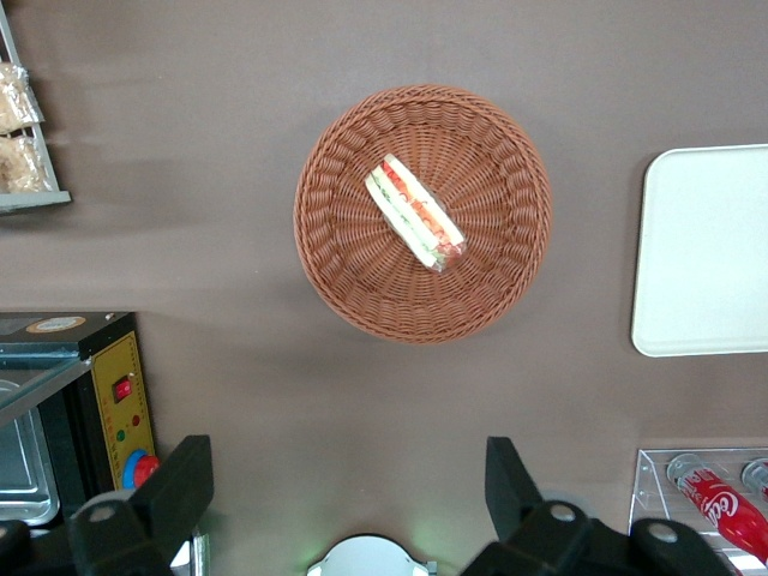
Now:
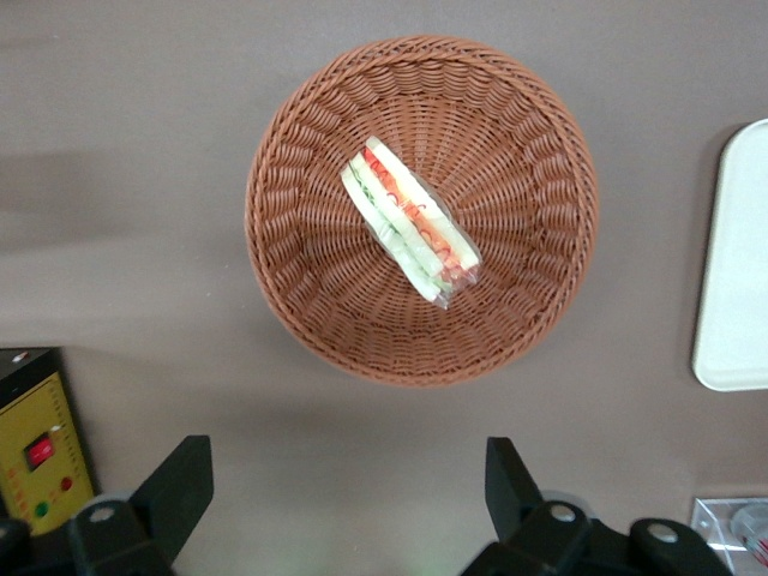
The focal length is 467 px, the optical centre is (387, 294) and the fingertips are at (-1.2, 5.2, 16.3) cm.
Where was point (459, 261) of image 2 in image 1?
[450, 239]
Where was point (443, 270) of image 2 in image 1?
[439, 245]
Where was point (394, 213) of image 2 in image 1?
[404, 207]
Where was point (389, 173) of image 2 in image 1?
[401, 179]
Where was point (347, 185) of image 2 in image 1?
[369, 188]
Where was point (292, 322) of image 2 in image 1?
[324, 290]
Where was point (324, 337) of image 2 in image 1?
[347, 303]
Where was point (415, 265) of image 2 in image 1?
[419, 243]
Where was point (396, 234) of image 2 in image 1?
[405, 222]
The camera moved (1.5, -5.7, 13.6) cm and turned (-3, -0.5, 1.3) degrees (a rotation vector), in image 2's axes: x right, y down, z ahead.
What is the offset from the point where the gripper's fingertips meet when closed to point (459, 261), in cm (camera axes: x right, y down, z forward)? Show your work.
Match in image 1: (450, 239)
Lens distortion: small
With the camera's turn undone = (450, 239) rotated by (3, 0.5, -1.3) degrees = (453, 212)
Parallax in y = 212 − 261 = -49 px
Pixels from centre = 212 − 294 = -82 px
Depth = (focal length × move down − pixels from centre × move ahead) / parallax = (467 × (-5.7) − (-82) × 13.6) / (-49) = (-2661.9 − (-1115.2)) / (-49) = -1546.7 / (-49) = 31.6 cm
Right of the camera = (x − centre x) × depth / focal length = (459 − 387) × 31.6 / 467 = 4.9 cm
Down from the camera = (y − centre y) × depth / focal length = (261 − 294) × 31.6 / 467 = -2.2 cm
From the fingertips = (right, down, depth) − fingertips = (4.9, -2.2, 31.6) − (-1.2, 5.2, 16.3) = (6.1, -7.4, 15.3) cm
Between the fingers? no
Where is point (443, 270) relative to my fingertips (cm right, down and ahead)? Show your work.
Match in image 1: (439, 245)
Lens distortion: small
With the camera's turn undone = (439, 245) rotated by (3, 0.5, -1.3) degrees = (442, 219)
Parallax in y = 219 − 270 = -51 px
Pixels from centre = 219 − 294 = -75 px
Depth = (focal length × move down − pixels from centre × move ahead) / parallax = (467 × (-5.7) − (-75) × 13.6) / (-51) = (-2661.9 − (-1020)) / (-51) = -1641.9 / (-51) = 32.2 cm
Right of the camera = (x − centre x) × depth / focal length = (443 − 387) × 32.2 / 467 = 3.9 cm
Down from the camera = (y − centre y) × depth / focal length = (270 − 294) × 32.2 / 467 = -1.7 cm
From the fingertips = (right, down, depth) − fingertips = (3.9, -1.7, 32.2) − (-1.2, 5.2, 16.3) = (5.1, -6.9, 15.9) cm
Between the fingers? no
